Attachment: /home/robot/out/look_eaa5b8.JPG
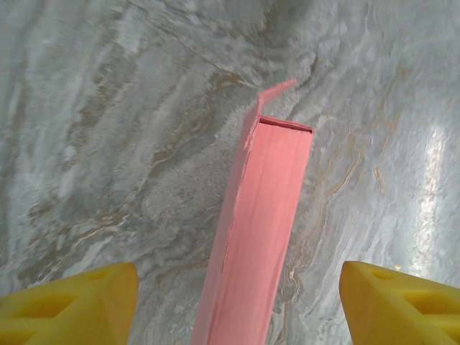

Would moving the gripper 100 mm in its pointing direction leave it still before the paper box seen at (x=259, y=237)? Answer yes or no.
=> no
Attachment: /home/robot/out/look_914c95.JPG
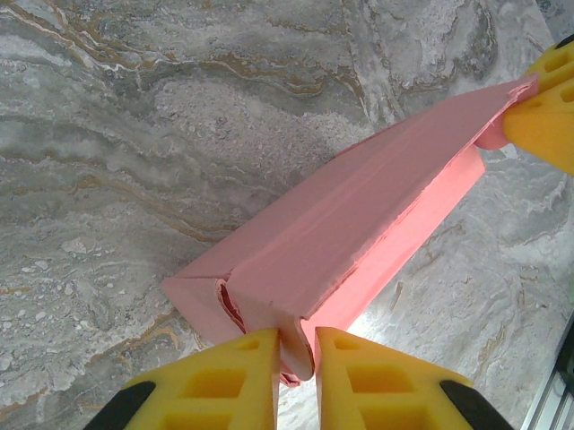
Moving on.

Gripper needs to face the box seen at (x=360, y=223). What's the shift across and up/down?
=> 21 mm to the right; 20 mm up
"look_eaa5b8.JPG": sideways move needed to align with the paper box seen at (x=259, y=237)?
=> 13 mm to the right
